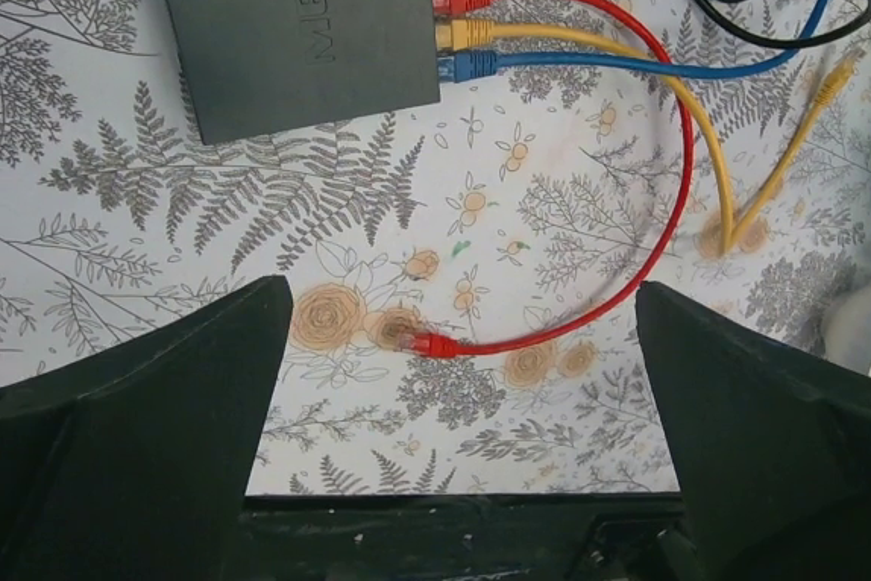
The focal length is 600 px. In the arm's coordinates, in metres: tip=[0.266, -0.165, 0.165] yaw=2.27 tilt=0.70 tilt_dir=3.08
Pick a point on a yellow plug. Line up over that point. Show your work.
Yellow plug: at (455, 35)
Going straight down, the gripper lands at: (299, 152)
Gap right in the image: about 0.068 m
Gap up in the image: about 0.050 m
Image right, in the arm's axes = (cos(yaw), sin(yaw)) = (cos(2.27), sin(2.27)) = (-0.644, 0.765)
Image up, in the arm's axes = (-sin(yaw), cos(yaw)) = (-0.765, -0.644)
Move = gap right * image right + gap up * image up = 0.068 * (-0.644, 0.765) + 0.050 * (-0.765, -0.644) = (-0.082, 0.020) m
Goal = tip + move = (0.266, -0.165) + (-0.082, 0.020) = (0.184, -0.145) m
Distance to move = sqrt((-0.082)^2 + 0.020^2) = 0.084 m
Lined up before moving (within 0.02 m)? 0.084 >= 0.02, so no
